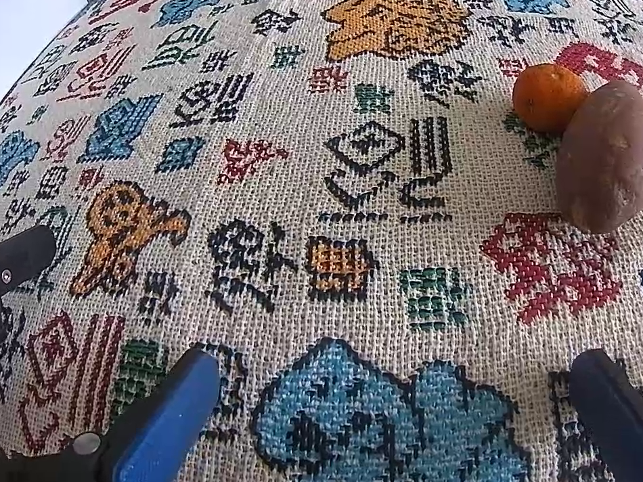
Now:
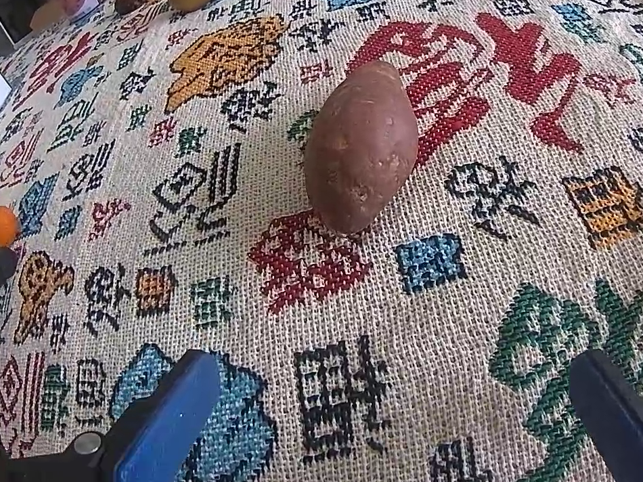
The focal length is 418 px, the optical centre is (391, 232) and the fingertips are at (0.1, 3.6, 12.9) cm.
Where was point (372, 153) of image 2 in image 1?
out of view
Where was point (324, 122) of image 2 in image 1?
[601, 115]
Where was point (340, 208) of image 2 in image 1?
[604, 214]
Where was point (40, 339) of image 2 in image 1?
[118, 298]
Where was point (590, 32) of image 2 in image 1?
out of view
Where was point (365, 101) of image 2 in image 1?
[638, 109]
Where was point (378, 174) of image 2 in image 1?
[642, 188]
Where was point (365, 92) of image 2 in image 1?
[634, 101]
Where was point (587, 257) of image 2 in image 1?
out of view
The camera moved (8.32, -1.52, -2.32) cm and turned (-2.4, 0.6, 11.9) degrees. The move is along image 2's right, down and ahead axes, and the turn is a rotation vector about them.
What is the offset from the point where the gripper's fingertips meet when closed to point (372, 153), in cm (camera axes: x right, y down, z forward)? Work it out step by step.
Same point in image 1: out of view, so can't triangulate
Depth by eye ≈ 13.6 cm
Right of the camera = (x - centre x) * depth / focal length = (372 - 391) * 13.6 / 418 = -0.6 cm
Down from the camera = (y - centre y) * depth / focal length = (153 - 232) * 13.6 / 418 = -2.6 cm
Offset = (right, down, depth) - fingertips = (-0.6, -2.6, 13.6) - (0.1, 3.6, 12.9) = (-0.7, -6.2, 0.7) cm
Between the fingers? no
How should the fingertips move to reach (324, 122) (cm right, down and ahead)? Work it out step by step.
Same point in image 1: (601, 115)
Lens distortion: too large to triangulate
Depth by eye ≈ 13.7 cm
Right of the camera ≈ -2.3 cm
Down from the camera ≈ -3.8 cm
Offset = (right, down, depth) - fingertips = (-2.3, -3.8, 13.7) - (0.1, 3.6, 12.9) = (-2.4, -7.4, 0.8) cm
Between the fingers? no
